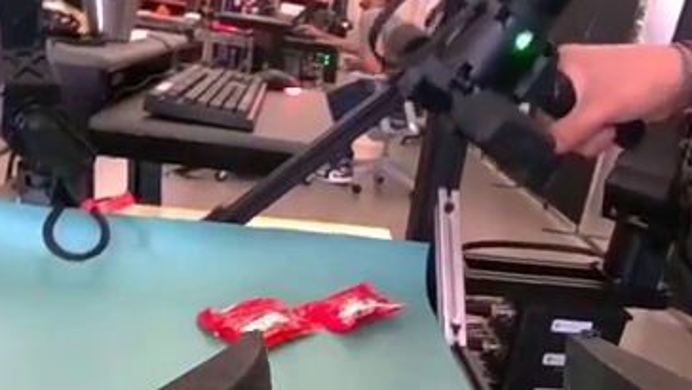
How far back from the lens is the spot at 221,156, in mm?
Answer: 912 mm
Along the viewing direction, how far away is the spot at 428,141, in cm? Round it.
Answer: 59 cm
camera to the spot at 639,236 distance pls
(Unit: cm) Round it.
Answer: 64 cm
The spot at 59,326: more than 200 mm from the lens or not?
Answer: Yep
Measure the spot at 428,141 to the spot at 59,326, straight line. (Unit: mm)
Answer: 351 mm
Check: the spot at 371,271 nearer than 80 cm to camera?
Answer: Yep
